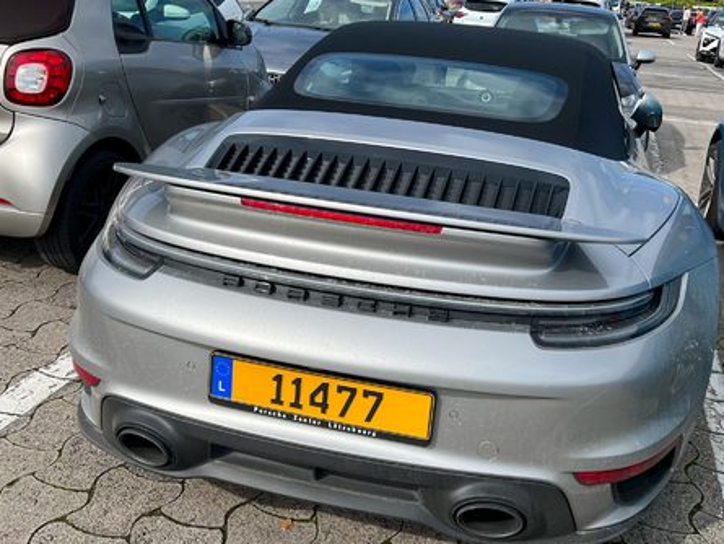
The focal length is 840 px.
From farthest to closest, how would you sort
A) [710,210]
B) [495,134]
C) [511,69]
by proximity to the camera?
1. [710,210]
2. [511,69]
3. [495,134]

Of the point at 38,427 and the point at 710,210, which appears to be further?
the point at 710,210

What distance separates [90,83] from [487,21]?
727 inches

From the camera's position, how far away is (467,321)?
1.89 meters

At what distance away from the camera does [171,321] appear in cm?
201

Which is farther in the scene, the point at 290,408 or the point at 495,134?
the point at 495,134

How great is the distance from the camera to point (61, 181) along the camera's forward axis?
3.85 m

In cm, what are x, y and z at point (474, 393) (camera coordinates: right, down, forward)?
(25, 27, 185)

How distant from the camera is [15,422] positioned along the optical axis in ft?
9.69

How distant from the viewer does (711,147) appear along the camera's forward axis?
5.35m

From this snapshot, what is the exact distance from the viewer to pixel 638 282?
1.96 metres

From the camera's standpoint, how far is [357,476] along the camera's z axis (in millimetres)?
2011

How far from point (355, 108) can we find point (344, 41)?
0.60 metres

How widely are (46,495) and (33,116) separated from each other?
6.18 feet

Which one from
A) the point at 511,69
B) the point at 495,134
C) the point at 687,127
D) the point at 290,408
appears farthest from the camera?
the point at 687,127

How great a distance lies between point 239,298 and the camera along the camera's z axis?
1.98 m

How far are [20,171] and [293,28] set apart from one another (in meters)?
5.28

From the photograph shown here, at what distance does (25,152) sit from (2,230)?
0.38 metres

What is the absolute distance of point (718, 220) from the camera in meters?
5.01

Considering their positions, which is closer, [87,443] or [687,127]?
[87,443]

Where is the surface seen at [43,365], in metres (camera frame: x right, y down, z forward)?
(-1.25, 0.36, 3.39)

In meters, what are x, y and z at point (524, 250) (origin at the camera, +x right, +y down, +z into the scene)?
(0.37, -0.05, 1.90)

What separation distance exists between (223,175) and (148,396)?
0.57 metres
